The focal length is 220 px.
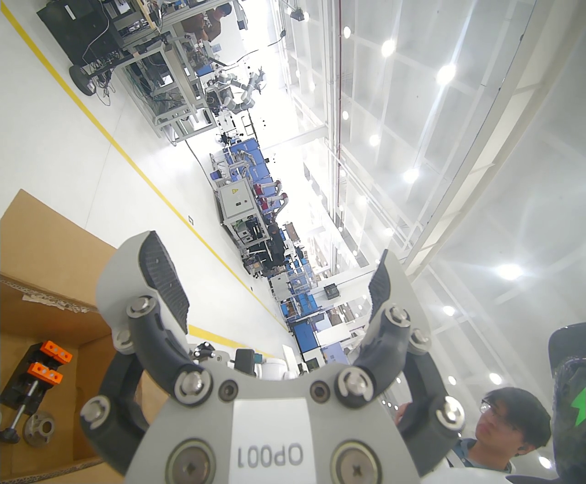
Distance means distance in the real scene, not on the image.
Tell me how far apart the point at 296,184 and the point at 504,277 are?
6.270m

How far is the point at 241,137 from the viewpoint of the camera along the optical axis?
7715mm

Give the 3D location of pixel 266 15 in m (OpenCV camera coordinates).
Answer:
(-0.342, -6.439, 5.959)

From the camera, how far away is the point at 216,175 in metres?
5.782

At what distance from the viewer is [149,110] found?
3.074m

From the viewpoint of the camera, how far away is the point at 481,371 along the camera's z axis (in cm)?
476.8

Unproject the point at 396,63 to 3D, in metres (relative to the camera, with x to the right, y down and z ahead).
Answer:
(2.309, -3.392, 4.051)

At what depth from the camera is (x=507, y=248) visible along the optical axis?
3425 mm

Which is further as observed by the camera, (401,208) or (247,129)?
(247,129)

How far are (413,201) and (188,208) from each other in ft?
16.141

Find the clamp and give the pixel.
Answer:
[36,371]

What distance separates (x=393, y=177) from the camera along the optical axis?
17.832 ft

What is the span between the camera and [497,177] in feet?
10.557

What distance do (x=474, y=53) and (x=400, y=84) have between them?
153.8 centimetres

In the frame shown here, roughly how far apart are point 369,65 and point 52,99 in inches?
224.98

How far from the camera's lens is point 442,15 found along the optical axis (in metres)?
2.848

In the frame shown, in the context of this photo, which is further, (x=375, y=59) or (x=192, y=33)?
(x=375, y=59)

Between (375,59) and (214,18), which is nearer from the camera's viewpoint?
(214,18)
